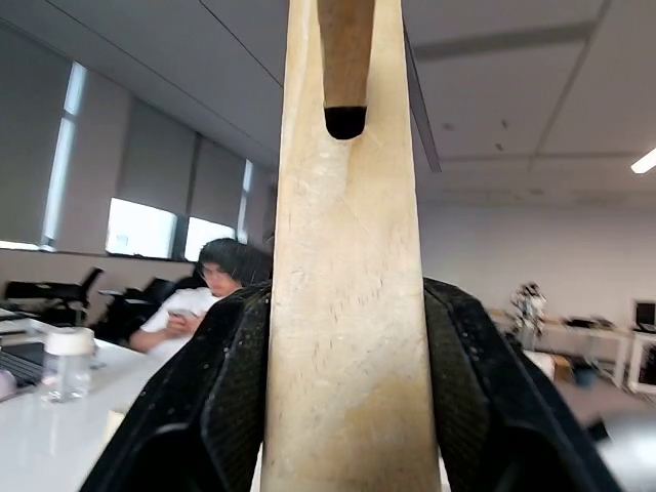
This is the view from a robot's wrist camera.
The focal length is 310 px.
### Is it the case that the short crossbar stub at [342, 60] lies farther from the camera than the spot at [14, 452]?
no

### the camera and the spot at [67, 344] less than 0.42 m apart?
no

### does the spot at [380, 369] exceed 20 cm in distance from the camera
no

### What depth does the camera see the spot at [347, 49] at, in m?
approximately 0.061 m

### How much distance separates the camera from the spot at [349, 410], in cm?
approximately 6.7 cm

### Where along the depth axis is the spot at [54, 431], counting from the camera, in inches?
approximately 22.1 in

